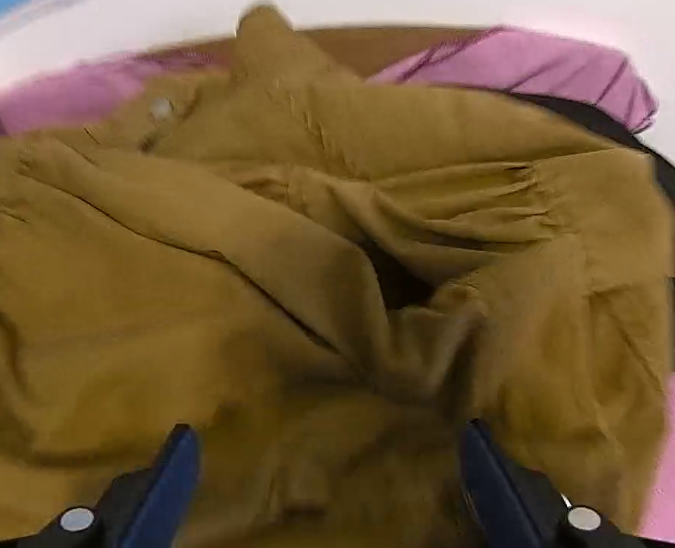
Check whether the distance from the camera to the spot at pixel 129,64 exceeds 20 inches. no
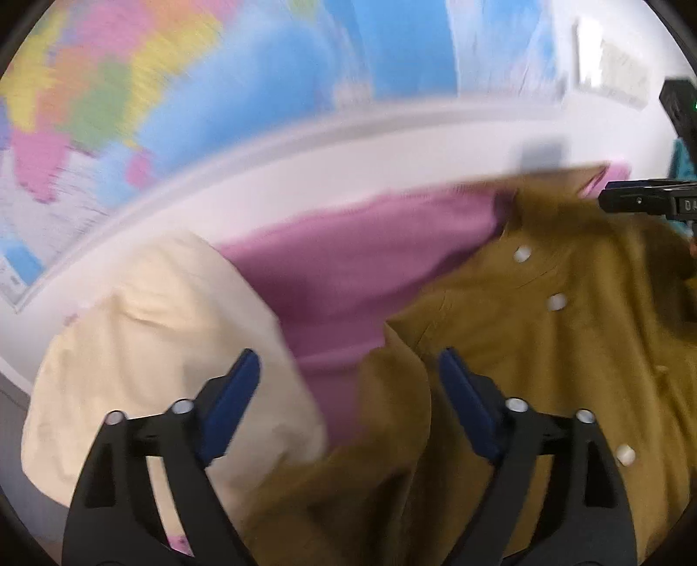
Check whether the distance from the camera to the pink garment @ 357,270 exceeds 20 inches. no
